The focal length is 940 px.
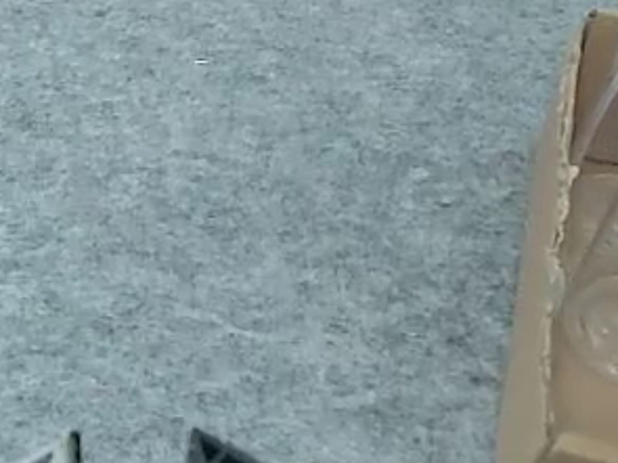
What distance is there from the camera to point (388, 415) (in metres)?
0.259

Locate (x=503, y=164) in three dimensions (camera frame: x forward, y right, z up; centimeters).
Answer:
(34.1, 6.6, 2.3)

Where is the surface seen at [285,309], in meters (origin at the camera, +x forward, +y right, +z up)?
(0.282, -0.007, -0.023)

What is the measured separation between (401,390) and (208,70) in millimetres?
148

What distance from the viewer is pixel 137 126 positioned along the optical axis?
0.330 m

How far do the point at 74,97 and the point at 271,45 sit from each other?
0.250 ft

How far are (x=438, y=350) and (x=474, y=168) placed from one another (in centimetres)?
8.2

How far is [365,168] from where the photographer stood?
32.5cm

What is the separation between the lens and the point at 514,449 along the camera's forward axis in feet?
0.770

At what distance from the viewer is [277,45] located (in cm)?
36.1

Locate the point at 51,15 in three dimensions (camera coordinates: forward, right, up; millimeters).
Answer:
(369, -101, 85)

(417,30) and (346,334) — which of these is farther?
(417,30)

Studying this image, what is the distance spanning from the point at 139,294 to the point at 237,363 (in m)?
0.040

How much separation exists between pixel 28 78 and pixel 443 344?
0.587 feet

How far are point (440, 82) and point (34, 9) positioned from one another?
159 mm

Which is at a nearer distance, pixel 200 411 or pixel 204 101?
pixel 200 411

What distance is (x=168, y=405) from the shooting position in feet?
0.824

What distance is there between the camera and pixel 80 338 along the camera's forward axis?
266 millimetres

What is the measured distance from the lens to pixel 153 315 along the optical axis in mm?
276

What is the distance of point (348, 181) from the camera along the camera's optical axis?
320 mm

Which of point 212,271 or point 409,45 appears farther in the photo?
point 409,45
